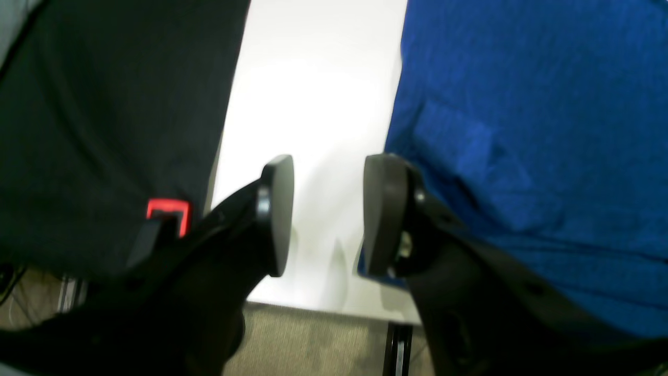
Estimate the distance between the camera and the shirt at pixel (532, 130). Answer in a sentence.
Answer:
That's 0.211 m.
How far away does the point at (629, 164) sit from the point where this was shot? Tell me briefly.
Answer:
Maybe 0.210 m.
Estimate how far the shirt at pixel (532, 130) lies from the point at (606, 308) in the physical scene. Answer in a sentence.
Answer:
They're about 0.138 m apart.
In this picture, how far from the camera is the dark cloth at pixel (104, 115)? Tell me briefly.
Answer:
Roughly 0.207 m.
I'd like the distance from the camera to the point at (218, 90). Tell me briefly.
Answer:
0.209 m from the camera.
